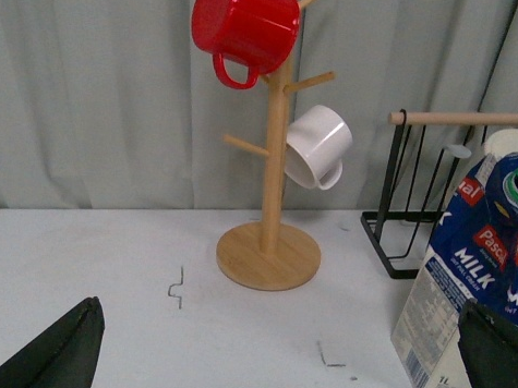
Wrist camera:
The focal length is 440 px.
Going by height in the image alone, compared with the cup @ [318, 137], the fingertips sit lower.
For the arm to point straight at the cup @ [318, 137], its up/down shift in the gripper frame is 4 inches down.
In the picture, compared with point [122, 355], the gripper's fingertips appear higher.
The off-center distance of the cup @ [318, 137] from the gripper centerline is 3 inches to the right.
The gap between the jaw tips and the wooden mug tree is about 16 inches.
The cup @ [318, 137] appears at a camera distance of 18 inches.
